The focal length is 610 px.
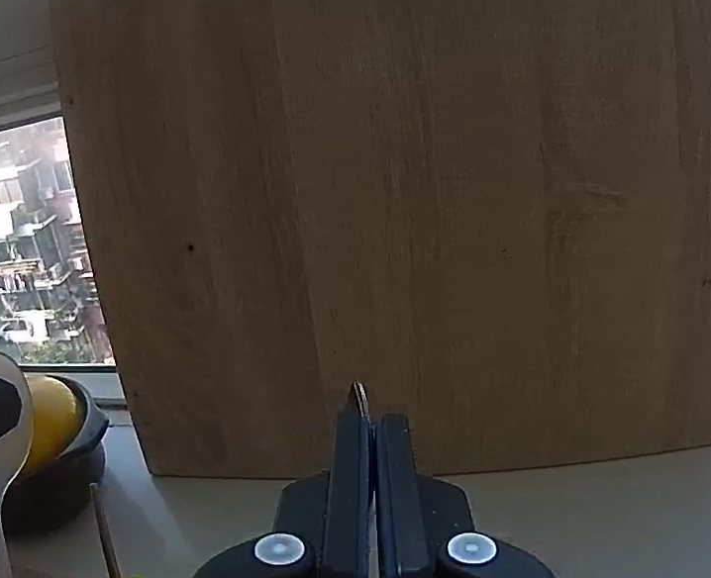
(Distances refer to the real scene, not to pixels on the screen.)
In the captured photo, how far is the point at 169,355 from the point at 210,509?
13.2 cm

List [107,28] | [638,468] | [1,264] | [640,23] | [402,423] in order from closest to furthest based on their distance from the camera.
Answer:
[402,423] < [640,23] < [107,28] < [638,468] < [1,264]

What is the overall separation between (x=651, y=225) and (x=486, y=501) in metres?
0.242

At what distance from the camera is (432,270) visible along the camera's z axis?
1.381 ft

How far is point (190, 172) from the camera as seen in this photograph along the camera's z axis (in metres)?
0.415

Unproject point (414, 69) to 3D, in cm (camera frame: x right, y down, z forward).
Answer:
(3.8, -14.1, 37.5)

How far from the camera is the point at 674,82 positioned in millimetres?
356

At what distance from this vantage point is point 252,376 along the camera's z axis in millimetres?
466

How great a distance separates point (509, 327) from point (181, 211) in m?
0.251

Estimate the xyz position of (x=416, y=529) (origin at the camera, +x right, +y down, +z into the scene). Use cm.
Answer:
(0.9, 3.6, 8.6)

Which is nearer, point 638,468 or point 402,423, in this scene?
point 402,423

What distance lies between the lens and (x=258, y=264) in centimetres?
43.3

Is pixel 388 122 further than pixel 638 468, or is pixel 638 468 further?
pixel 638 468

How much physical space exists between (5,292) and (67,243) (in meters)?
0.120

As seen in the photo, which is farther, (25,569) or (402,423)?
(25,569)

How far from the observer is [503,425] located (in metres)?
0.458

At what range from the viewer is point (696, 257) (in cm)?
39.6

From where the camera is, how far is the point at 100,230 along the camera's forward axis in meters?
0.438

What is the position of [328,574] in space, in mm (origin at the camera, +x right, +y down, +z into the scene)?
(-4, 39, 77)

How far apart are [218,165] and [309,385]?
17.8cm

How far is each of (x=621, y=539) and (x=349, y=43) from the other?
395 mm

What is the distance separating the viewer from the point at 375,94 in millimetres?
384

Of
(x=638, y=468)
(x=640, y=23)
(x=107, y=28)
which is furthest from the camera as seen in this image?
(x=638, y=468)
